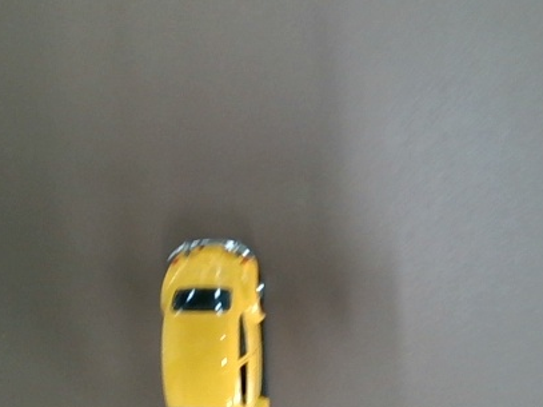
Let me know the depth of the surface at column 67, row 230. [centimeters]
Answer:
26 cm.
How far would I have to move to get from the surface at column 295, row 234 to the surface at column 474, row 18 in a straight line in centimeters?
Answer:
12 cm.
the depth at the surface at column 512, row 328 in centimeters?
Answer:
23 cm.
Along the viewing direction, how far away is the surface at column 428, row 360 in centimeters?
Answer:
24 cm.
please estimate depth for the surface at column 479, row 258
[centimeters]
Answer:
23 cm.
